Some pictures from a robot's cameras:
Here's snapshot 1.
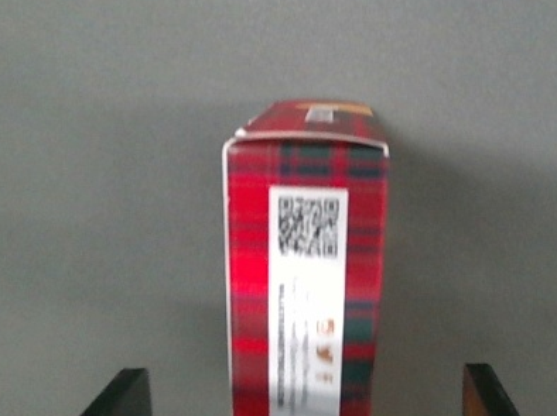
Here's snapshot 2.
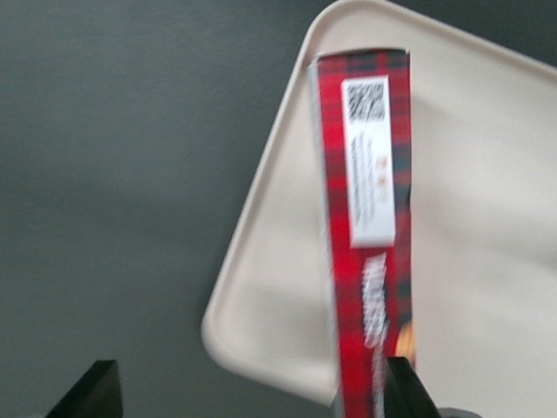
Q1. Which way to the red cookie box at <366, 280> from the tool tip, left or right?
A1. Right

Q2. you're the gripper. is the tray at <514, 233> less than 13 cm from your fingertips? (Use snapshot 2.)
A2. No

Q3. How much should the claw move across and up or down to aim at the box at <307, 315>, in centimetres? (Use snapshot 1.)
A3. 0.3 cm to the right; 2.3 cm up

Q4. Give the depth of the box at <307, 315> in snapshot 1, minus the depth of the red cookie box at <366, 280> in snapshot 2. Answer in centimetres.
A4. -6.0 cm

